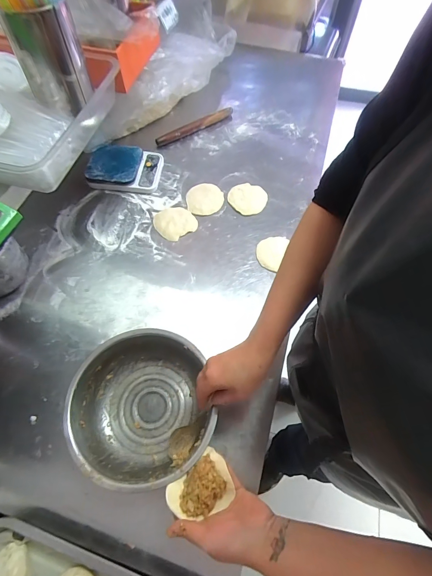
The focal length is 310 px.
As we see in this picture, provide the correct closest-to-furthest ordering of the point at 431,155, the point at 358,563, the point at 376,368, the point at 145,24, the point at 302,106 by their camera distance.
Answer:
the point at 431,155
the point at 376,368
the point at 358,563
the point at 145,24
the point at 302,106

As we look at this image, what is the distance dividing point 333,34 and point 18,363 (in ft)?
7.10

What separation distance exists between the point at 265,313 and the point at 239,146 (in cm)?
61.3

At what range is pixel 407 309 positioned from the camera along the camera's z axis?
0.21m

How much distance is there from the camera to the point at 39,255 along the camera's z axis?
27.98 inches

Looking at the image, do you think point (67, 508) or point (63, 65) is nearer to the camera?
point (63, 65)

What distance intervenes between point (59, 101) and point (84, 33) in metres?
0.13

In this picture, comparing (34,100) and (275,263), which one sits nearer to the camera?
(34,100)

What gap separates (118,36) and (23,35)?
16.6cm

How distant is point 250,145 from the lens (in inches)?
34.04

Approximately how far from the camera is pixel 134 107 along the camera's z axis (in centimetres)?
72.3

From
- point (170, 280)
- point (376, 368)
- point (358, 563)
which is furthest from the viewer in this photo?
point (170, 280)

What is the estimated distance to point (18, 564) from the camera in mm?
429

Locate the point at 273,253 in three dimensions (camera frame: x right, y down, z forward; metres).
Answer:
(0.131, -0.078, 0.700)

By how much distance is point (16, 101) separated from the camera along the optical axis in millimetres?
497

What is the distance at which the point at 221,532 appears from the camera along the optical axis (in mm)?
371

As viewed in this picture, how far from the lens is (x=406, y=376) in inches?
8.32

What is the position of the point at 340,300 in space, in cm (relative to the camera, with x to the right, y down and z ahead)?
(10.9, 1.1, 27.0)

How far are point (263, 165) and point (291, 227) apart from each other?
0.21 metres

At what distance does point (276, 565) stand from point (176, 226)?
0.61 meters

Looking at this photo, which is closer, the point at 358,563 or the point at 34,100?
the point at 358,563

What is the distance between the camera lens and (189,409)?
1.826 ft

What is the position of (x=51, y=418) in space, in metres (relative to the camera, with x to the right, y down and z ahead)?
(-0.291, 0.230, 0.546)
